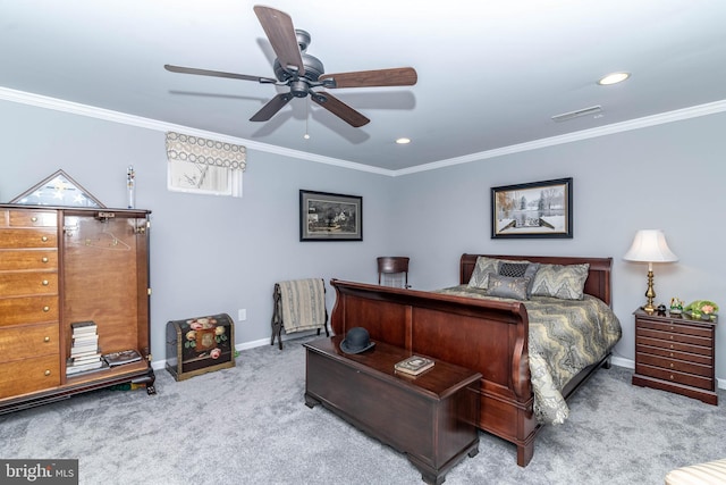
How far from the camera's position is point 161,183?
140 inches

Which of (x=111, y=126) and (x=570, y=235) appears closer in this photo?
(x=111, y=126)

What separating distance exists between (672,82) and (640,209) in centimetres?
131

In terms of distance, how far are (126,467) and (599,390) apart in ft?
11.7

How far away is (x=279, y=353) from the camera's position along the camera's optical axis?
158 inches

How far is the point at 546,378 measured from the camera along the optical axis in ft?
6.66

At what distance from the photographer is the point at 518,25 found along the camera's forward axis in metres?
1.92

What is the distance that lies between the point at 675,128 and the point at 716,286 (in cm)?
148

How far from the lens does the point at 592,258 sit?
3750mm

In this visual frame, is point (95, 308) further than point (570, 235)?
No

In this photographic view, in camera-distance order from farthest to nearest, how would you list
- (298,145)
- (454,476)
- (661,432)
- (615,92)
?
1. (298,145)
2. (615,92)
3. (661,432)
4. (454,476)

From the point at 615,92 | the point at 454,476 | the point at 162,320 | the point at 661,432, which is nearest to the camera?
the point at 454,476

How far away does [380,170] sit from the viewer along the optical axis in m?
5.61

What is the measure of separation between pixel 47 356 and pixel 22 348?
6.2 inches

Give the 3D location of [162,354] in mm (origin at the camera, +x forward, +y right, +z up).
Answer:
(3582, -2043, -1146)

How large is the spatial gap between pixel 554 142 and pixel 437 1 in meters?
2.91

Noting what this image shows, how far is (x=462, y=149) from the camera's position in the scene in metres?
4.47

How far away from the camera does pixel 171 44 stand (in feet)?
6.93

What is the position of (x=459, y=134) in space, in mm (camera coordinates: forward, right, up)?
(3859, 1066, 1185)

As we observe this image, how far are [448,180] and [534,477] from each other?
12.5 feet

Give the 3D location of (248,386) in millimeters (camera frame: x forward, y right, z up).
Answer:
(3123, -1014, -1282)

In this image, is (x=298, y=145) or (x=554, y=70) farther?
(x=298, y=145)

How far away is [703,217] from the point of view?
3164mm
